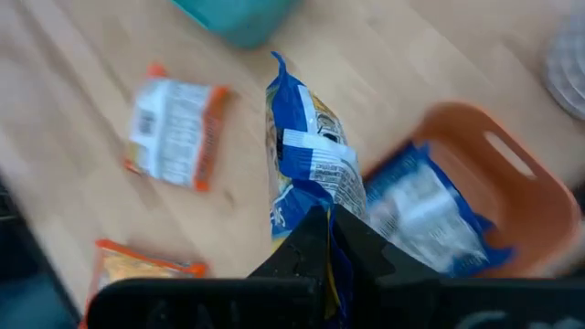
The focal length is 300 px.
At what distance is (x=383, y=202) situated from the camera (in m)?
0.24

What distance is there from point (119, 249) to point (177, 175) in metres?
0.12

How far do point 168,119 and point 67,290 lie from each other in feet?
0.91

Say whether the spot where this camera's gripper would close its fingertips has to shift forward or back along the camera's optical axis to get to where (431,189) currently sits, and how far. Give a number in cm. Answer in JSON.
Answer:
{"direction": "forward", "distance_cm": 11.9}

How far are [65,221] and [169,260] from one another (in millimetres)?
171

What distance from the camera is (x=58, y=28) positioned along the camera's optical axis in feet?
1.41

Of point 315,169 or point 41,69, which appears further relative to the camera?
point 41,69

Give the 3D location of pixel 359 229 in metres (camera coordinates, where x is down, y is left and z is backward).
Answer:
(0.018, -0.018, -0.082)

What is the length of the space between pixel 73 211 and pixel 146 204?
115mm

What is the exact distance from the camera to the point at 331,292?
87 mm

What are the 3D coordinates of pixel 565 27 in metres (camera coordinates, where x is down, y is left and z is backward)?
(-0.140, -0.276, -0.297)

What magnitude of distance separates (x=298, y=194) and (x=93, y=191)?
402 millimetres

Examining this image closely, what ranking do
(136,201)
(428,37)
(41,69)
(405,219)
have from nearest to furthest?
(405,219), (428,37), (136,201), (41,69)

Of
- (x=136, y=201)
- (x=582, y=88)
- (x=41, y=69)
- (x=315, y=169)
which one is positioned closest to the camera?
(x=315, y=169)

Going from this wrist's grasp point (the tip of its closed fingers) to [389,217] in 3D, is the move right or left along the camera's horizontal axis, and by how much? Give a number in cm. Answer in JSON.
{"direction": "right", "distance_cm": 6.5}

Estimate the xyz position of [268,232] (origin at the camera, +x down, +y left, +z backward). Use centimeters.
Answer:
(7.9, 3.0, -34.4)

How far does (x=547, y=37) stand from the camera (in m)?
0.30

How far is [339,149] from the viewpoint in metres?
0.11

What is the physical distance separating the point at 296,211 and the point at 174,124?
0.28 m

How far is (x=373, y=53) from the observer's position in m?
0.34

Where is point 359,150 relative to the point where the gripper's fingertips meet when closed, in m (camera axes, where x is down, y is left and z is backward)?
(-0.035, -0.063, -0.221)

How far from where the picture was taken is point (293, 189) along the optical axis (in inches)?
4.06

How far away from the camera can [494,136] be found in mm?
246

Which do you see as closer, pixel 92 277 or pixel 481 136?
pixel 481 136

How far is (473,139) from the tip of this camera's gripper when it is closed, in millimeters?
207

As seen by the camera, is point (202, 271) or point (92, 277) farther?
point (92, 277)

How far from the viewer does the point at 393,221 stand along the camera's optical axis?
230mm
